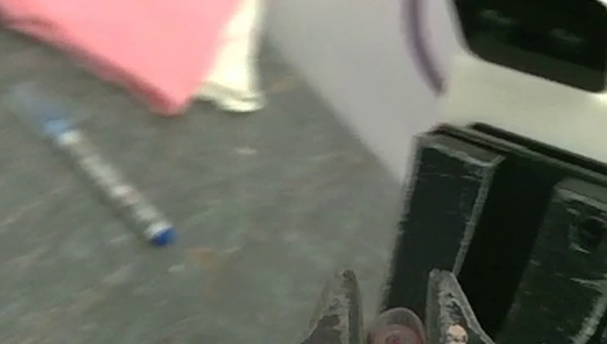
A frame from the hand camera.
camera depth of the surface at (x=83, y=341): 37.9 cm
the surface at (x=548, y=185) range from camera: 17.2 cm
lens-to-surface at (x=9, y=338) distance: 36.2 cm
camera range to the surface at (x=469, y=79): 19.0 cm
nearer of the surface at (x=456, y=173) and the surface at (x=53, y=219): The surface at (x=456, y=173)
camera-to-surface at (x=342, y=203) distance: 58.4 cm
